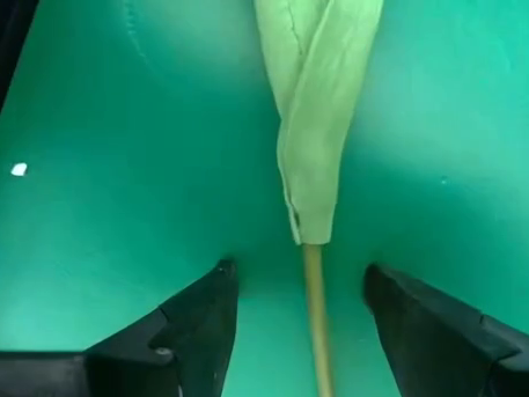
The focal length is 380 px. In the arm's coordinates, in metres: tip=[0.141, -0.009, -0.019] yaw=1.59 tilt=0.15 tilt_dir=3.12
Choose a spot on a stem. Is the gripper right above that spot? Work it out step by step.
Stem: pixel (317, 324)
Spot straight below the gripper: (295, 277)
Error right in the image ≈ 0.007 m
Error up in the image ≈ -0.013 m
Image right, in the arm's axes = (cos(yaw), sin(yaw)) = (cos(1.59), sin(1.59)) = (-0.019, 1.000)
Image up, in the arm's axes = (-sin(yaw), cos(yaw)) = (-1.000, -0.019)
Move = error right · image right + error up · image up = 0.007 · (-0.019, 1.000) + (-0.013) · (-1.000, -0.019) = (0.013, 0.007) m
Target = tip + move = (0.141, -0.009) + (0.013, 0.007) = (0.154, -0.002) m
Distance to move = √(0.013² + 0.007²) = 0.015 m
Lined up (within 0.02 m)? 0.015 < 0.02, so yes
